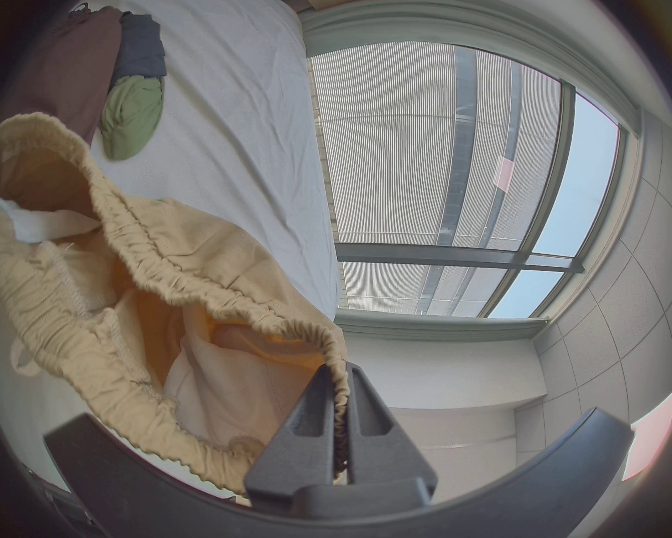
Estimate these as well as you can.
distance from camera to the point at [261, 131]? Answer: 17.3 inches
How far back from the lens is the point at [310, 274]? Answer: 35.6 inches
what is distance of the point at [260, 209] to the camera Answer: 19.5 inches
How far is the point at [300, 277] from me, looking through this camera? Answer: 31.4 inches
